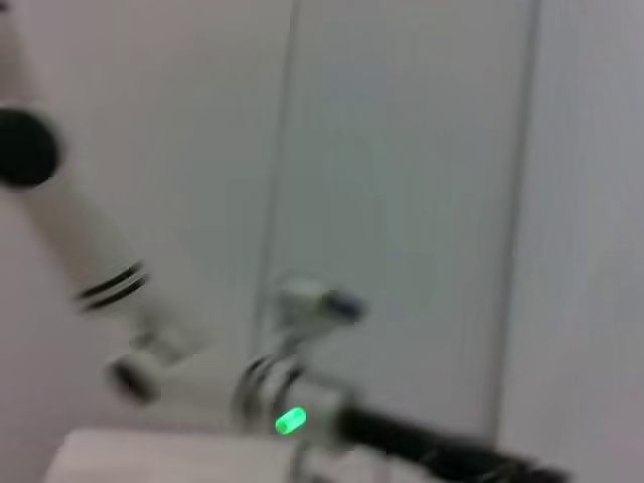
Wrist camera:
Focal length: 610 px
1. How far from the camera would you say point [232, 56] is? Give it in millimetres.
849
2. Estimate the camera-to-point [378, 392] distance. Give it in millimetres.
916
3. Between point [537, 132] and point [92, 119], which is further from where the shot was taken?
point [537, 132]
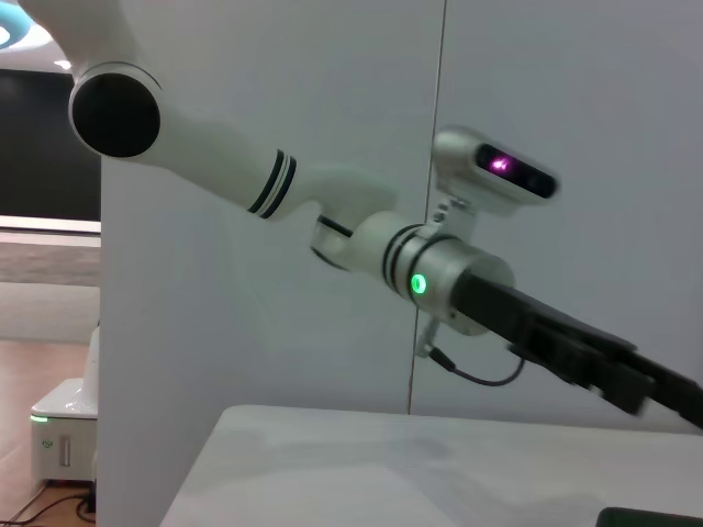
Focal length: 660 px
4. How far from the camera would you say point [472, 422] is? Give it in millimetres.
826
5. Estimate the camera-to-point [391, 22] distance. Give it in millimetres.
785
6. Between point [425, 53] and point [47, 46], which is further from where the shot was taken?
point [47, 46]
